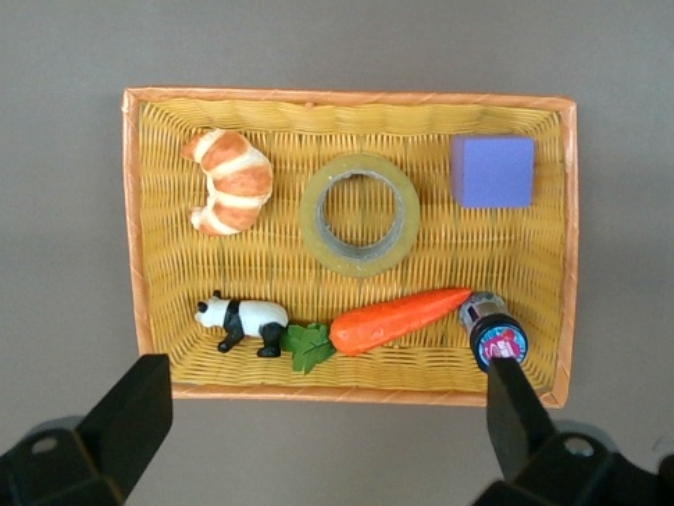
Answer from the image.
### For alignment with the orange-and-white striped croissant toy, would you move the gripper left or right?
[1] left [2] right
1

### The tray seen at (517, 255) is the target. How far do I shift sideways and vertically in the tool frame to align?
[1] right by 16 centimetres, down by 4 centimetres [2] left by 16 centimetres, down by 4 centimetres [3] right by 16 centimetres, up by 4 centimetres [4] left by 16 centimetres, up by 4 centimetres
1

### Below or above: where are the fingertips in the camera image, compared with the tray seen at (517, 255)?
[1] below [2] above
1

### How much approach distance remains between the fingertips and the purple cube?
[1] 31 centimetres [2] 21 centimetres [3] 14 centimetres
1

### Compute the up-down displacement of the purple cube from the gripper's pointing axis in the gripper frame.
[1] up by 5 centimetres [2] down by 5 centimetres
1

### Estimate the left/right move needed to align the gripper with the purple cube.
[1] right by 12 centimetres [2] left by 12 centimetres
1

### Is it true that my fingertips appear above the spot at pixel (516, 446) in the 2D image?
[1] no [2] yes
2

